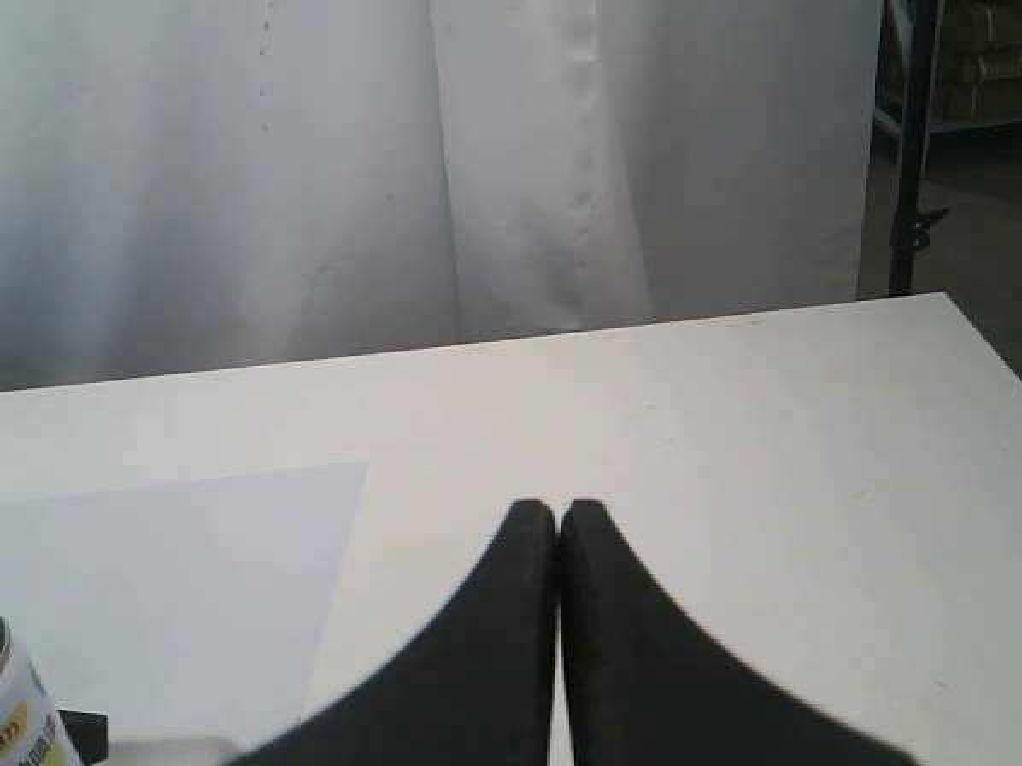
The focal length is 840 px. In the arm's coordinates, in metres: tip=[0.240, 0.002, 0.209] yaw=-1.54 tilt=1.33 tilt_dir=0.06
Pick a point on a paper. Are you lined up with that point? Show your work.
Paper: pixel (168, 607)
Spot straight below the gripper: below the picture
Offset right in the picture ≈ -0.226 m
Offset up in the picture ≈ 0.227 m
Picture right, in the arm's axes = (cos(yaw), sin(yaw)) = (cos(-1.54), sin(-1.54)) = (0.031, -1.000)
Picture up, in the arm's axes = (-sin(yaw), cos(yaw)) = (1.000, 0.031)
Move = offset right × picture right + offset up × picture up = -0.226 × (0.031, -1.000) + 0.227 × (1.000, 0.031) = (0.220, 0.233) m
Target = tip + move = (0.240, 0.002) + (0.220, 0.233) = (0.460, 0.235) m
Distance to move = √(0.220² + 0.233²) = 0.320 m
Lined up (within 0.02 m)? 0.320 ≥ 0.02, so no
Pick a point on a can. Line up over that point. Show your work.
Can: pixel (46, 765)
Spot straight below the gripper: below the picture
Offset right in the picture ≈ -0.177 m
Offset up in the picture ≈ 0.076 m
Picture right, in the arm's axes = (cos(yaw), sin(yaw)) = (cos(-1.54), sin(-1.54)) = (0.031, -1.000)
Picture up, in the arm's axes = (-sin(yaw), cos(yaw)) = (1.000, 0.031)
Move = offset right × picture right + offset up × picture up = -0.177 × (0.031, -1.000) + 0.076 × (1.000, 0.031) = (0.071, 0.179) m
Target = tip + move = (0.240, 0.002) + (0.071, 0.179) = (0.311, 0.181) m
Distance to move = √(0.071² + 0.179²) = 0.193 m
Lined up already (within 0.02 m)? 0.193 ≥ 0.02, so no
